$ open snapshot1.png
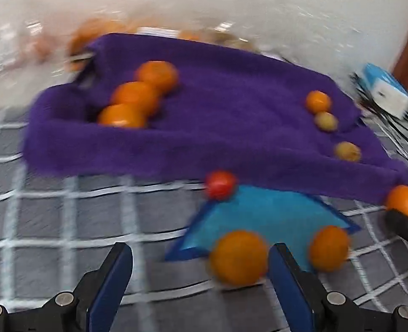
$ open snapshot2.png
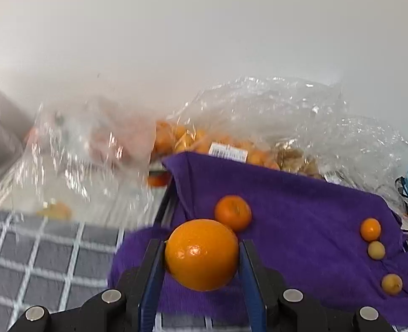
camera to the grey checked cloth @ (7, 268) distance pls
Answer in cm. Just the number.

17.7

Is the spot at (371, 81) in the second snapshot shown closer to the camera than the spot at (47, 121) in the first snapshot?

No.

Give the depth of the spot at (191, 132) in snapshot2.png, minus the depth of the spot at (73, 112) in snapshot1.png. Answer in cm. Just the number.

21.1

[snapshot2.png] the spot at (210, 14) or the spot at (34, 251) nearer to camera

spot at (34, 251)

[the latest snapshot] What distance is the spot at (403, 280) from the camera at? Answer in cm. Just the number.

22.8

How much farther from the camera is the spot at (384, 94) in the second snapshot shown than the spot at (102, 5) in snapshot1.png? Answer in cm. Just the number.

7.4

